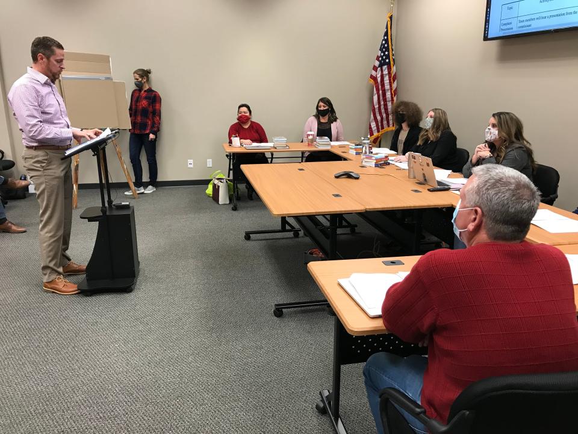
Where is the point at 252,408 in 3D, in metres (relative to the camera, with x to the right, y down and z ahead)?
(-0.17, 0.88, 2.04)

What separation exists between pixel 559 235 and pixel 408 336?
140 cm

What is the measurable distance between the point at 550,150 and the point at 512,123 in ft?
3.30

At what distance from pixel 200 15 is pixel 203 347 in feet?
16.4

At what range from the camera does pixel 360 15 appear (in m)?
6.51

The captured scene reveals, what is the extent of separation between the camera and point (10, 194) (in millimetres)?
5547

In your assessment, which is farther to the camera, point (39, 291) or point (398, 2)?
point (398, 2)

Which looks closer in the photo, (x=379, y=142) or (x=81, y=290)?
(x=81, y=290)

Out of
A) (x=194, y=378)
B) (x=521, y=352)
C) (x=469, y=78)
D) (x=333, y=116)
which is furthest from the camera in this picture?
(x=333, y=116)

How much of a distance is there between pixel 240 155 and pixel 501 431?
16.3 ft

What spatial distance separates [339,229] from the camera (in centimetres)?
462

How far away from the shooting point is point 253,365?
7.75 ft

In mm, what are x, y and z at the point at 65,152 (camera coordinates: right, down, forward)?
(-1433, -416, 2857)

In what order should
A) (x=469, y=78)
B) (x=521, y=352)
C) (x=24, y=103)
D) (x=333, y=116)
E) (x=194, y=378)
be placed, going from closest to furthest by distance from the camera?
(x=521, y=352) → (x=194, y=378) → (x=24, y=103) → (x=469, y=78) → (x=333, y=116)

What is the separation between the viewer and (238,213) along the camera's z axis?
5.17 m

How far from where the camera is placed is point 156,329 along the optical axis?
272cm

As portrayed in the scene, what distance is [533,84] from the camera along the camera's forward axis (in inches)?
160

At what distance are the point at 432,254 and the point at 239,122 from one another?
4.94m

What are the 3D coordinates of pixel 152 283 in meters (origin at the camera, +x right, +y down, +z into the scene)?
(-1.03, 0.50, 3.33)

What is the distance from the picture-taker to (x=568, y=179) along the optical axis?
3.78 metres

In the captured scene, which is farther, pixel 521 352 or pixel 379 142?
pixel 379 142

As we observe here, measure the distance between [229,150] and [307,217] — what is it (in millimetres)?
1918

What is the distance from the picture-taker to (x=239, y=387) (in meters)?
2.18
